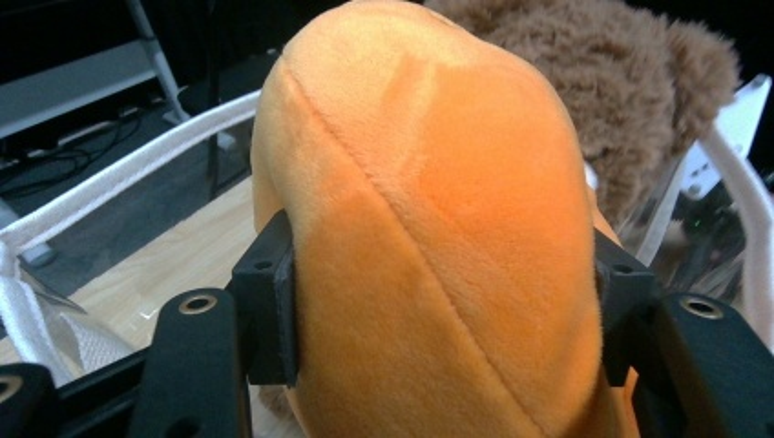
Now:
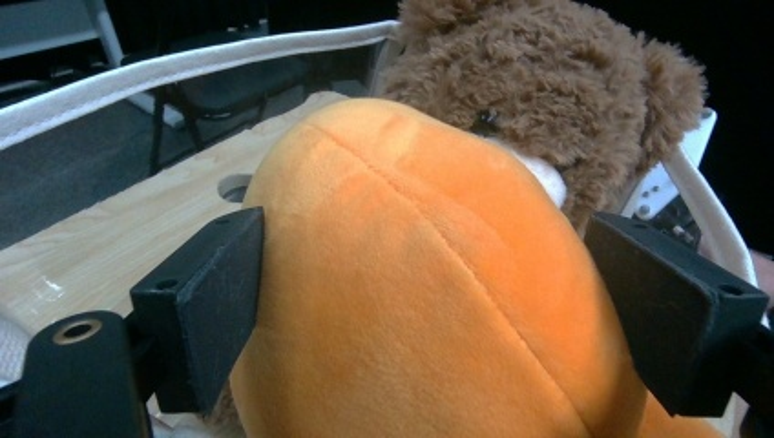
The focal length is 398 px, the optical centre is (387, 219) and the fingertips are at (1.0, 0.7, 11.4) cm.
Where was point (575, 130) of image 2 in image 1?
[600, 121]
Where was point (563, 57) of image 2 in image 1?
[580, 53]
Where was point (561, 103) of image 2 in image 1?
[582, 97]
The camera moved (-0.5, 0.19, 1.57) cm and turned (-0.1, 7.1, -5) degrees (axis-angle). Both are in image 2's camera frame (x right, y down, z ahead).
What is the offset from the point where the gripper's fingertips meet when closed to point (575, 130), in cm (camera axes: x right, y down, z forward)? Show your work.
Same point in image 1: (600, 121)
Lens distortion: small
Corrected for the turn = (600, 121) rotated by (0.1, -7.1, 5) degrees = (547, 142)
Shift in x = 547 - 575 = -28 px
Pixels from centre = 547 - 387 = 160 px
Depth = (focal length * move right - pixels from centre * move ahead) / shift = (398 * (-0.5) - 160 * 1.57) / (-28) = (-199 - 251.2) / (-28) = -450.2 / (-28) = 16.1 cm
Right of the camera = (x - centre x) * depth / focal length = (575 - 387) * 16.1 / 398 = 7.6 cm
Down from the camera = (y - centre y) * depth / focal length = (130 - 219) * 16.1 / 398 = -3.6 cm
Offset = (right, down, depth) - fingertips = (7.6, -3.6, 16.1) - (1.0, 0.7, 11.4) = (6.6, -4.3, 4.7) cm
Between the fingers? no
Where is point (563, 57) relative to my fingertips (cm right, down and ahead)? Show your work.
Same point in image 1: (580, 53)
Lens distortion: small
Corrected for the turn = (580, 53) rotated by (0.1, -7.1, 5) degrees = (535, 75)
Shift in x = 535 - 563 = -28 px
Pixels from centre = 535 - 387 = 148 px
Depth = (focal length * move right - pixels from centre * move ahead) / shift = (398 * (-0.5) - 148 * 1.57) / (-28) = (-199 - 232.36) / (-28) = -431.36 / (-28) = 15.4 cm
Right of the camera ≈ 6.9 cm
Down from the camera ≈ -6.4 cm
Offset = (right, down, depth) - fingertips = (6.9, -6.4, 15.4) - (1.0, 0.7, 11.4) = (5.9, -7.1, 4.0) cm
Between the fingers? no
